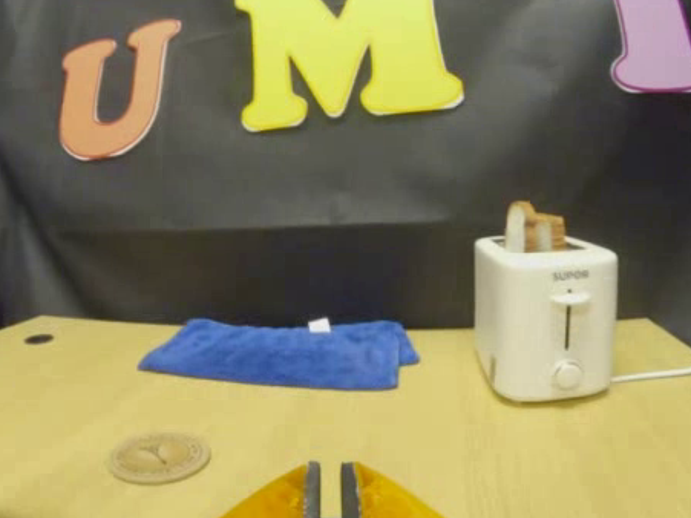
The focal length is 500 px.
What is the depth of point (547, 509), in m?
0.290
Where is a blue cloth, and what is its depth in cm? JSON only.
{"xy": [281, 354], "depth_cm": 66.4}
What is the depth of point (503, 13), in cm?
60.5
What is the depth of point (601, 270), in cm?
42.7
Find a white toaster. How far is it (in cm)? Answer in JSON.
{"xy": [547, 314], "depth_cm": 44.4}
